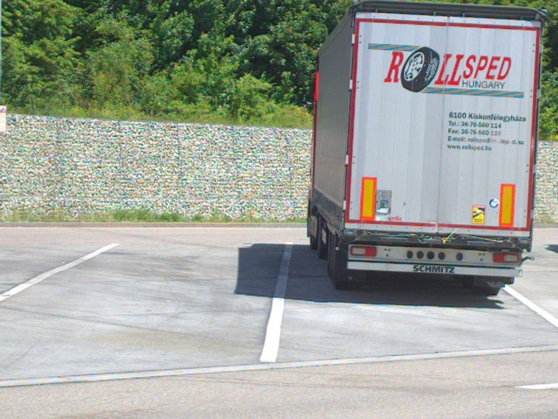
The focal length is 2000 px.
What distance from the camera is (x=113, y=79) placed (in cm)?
5406

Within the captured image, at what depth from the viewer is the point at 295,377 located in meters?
17.4

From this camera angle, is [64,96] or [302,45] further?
[302,45]

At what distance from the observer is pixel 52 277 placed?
29.1m

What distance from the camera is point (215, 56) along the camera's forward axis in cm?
5751

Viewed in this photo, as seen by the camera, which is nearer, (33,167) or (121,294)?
(121,294)

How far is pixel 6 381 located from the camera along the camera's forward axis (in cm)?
1684

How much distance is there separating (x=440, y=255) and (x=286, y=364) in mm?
8259

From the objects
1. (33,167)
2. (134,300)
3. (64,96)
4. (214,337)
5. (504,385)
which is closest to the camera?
(504,385)

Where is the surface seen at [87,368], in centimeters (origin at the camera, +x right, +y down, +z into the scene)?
(-171, 141, 1787)

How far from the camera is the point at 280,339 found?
21296 millimetres

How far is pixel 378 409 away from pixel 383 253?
12323 mm

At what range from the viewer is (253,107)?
5836 cm

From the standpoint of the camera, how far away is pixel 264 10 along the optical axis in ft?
193

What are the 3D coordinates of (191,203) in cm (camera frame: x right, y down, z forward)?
(-230, -14, 5280)

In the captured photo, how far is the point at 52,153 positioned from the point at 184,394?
34627 millimetres

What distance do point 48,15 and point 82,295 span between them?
2808 centimetres

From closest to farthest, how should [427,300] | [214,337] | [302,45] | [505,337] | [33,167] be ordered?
[214,337], [505,337], [427,300], [33,167], [302,45]

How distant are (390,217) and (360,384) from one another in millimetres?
10068

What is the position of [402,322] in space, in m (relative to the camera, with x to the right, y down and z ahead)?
(1.49, 1.34, 23.96)

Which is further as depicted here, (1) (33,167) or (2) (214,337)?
(1) (33,167)

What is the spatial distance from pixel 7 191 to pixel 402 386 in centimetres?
3326

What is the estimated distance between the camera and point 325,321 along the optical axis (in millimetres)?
23696
